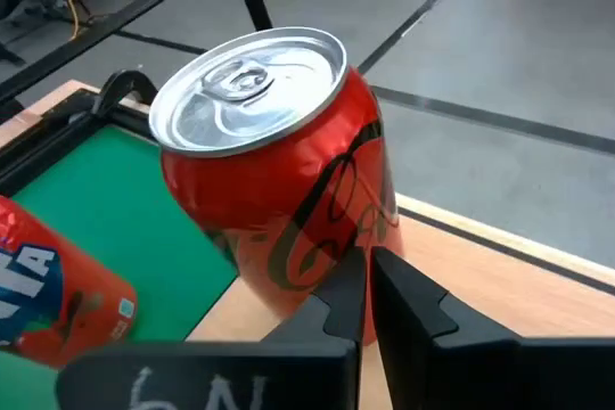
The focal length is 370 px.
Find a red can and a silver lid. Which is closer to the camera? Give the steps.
Red can: at (56, 303), depth ≈ 19.9 cm
Silver lid: at (255, 87), depth ≈ 10.0 cm
Comparison: 10.0 < 19.9
Closer: silver lid
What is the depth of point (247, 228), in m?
0.103
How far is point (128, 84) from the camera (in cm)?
43.9
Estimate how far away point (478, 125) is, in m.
1.452
